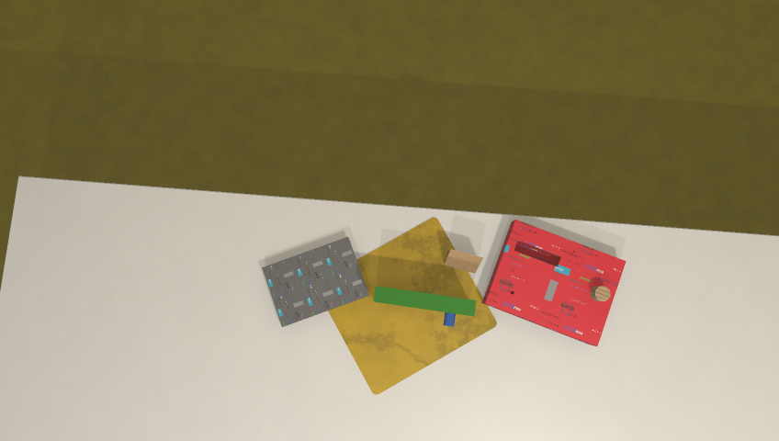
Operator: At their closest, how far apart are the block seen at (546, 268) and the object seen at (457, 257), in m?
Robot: 0.031
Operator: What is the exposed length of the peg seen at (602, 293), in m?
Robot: 0.026
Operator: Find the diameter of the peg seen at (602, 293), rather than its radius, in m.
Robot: 0.028
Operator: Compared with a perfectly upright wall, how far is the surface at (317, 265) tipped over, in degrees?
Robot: 90
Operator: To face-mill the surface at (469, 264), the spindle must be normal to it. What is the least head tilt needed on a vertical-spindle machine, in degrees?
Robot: 66
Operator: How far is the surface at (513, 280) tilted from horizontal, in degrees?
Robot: 0
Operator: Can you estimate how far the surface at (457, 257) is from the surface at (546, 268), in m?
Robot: 0.167
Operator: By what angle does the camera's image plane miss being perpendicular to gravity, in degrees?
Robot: 7
